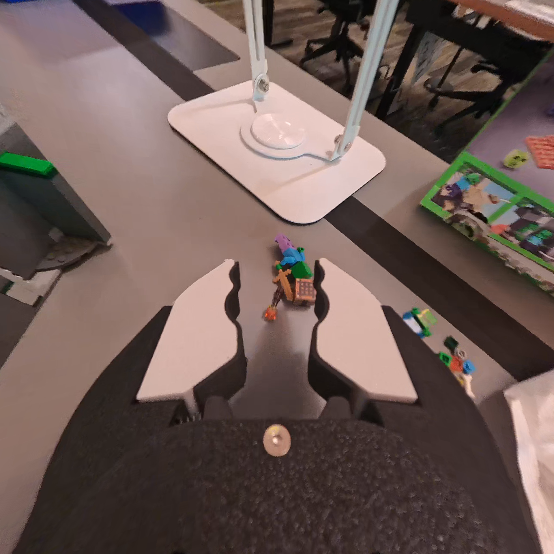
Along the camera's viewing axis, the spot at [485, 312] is 196 mm out.
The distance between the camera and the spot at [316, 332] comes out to 81 mm.
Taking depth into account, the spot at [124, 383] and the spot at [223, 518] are 43 mm apart.
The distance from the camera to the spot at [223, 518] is 40 mm.
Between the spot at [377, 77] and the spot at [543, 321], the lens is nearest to the spot at [543, 321].
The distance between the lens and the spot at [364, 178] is 254 mm.
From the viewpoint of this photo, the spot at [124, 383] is 65 mm away.
